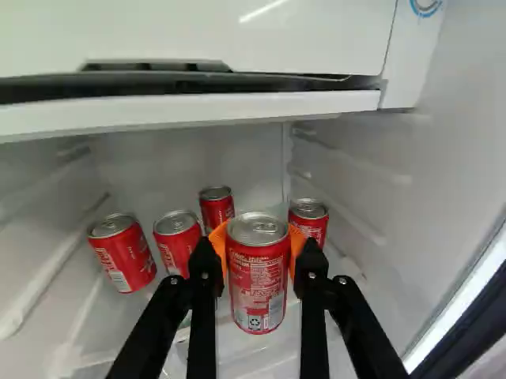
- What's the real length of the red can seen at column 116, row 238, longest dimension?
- approx. 107 millimeters
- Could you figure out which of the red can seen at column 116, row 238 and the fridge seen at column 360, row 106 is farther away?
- the red can
